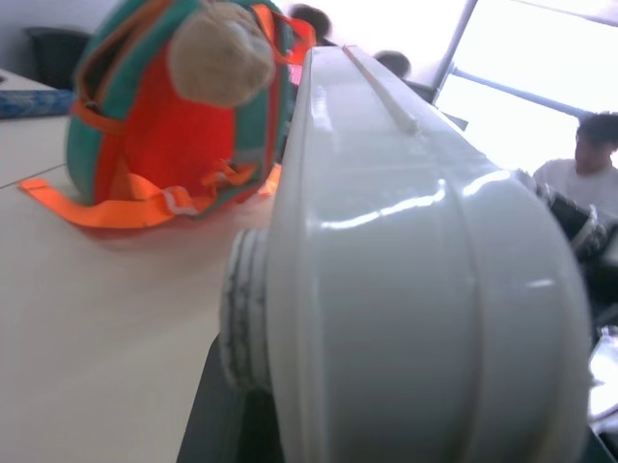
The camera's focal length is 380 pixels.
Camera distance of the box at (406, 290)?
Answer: 5.1 centimeters
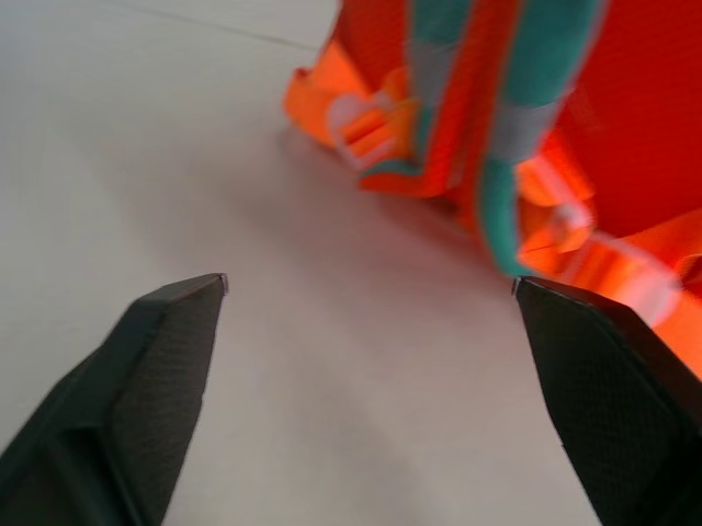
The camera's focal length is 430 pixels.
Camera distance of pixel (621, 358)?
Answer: 6.4 centimeters
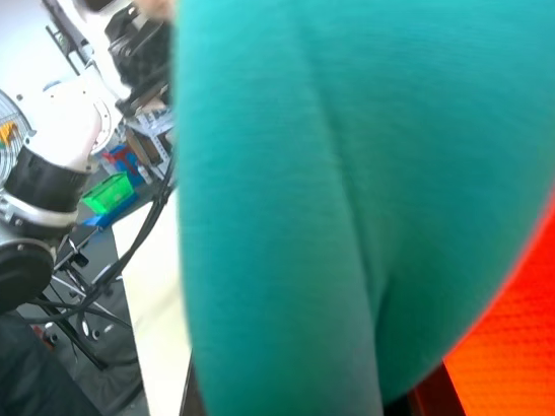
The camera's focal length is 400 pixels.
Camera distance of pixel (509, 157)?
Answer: 6.1 centimeters
